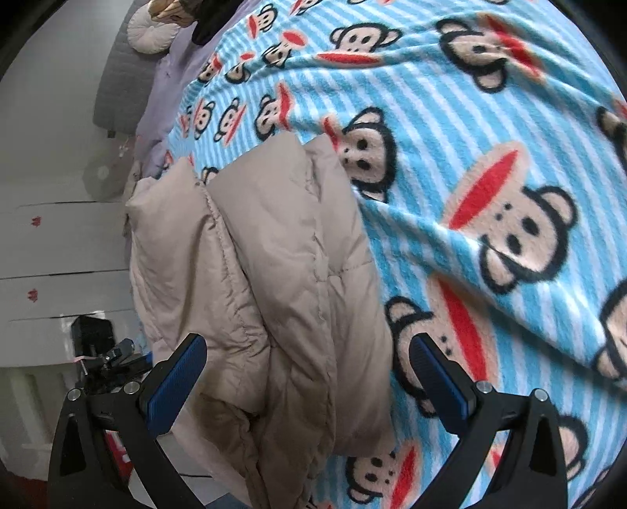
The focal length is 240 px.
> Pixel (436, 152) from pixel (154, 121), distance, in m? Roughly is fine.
1.14 m
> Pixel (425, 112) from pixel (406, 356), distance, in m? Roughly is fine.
0.16 m
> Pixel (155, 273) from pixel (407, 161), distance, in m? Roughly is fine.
0.17 m
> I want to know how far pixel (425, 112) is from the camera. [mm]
118 mm
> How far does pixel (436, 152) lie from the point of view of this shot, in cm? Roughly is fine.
12 cm
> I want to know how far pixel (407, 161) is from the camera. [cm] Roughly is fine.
13 cm
